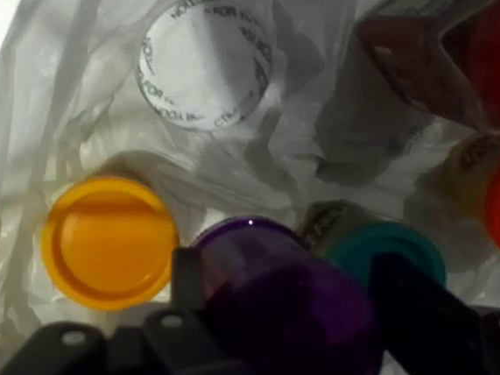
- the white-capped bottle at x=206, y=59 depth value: 0.189 m
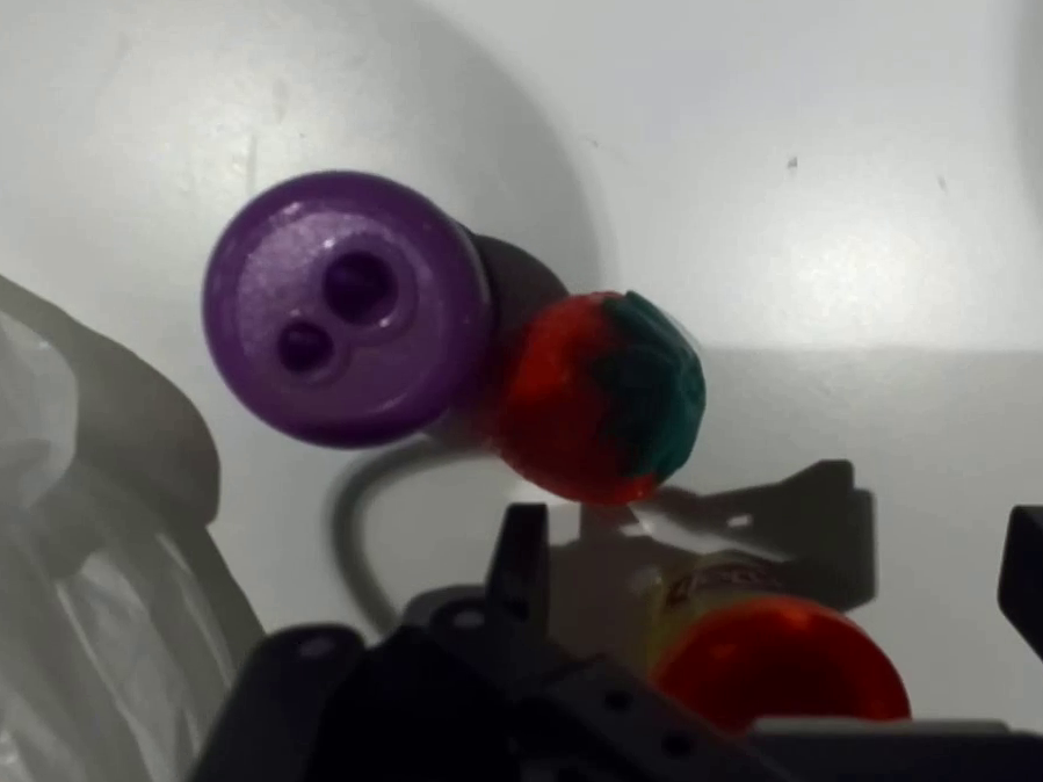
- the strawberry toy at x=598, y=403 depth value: 0.154 m
